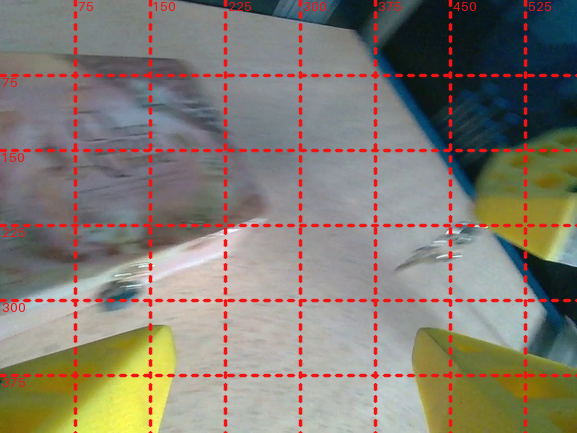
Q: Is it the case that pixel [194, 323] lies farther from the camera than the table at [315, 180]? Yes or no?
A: no
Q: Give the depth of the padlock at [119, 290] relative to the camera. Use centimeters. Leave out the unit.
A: 25.0
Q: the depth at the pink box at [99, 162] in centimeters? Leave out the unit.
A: 24.4
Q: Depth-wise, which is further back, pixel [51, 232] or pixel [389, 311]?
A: pixel [389, 311]
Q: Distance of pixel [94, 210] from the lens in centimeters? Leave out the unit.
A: 22.7
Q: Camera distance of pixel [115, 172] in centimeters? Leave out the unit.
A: 24.7
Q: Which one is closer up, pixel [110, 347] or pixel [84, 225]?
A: pixel [110, 347]
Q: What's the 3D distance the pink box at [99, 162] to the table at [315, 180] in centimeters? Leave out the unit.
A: 29.5
